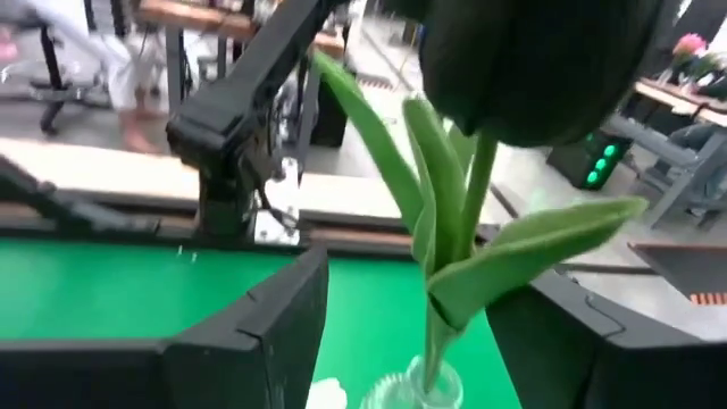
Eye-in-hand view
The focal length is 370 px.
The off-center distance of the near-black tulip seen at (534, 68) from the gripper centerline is 1.7 centimetres to the right.
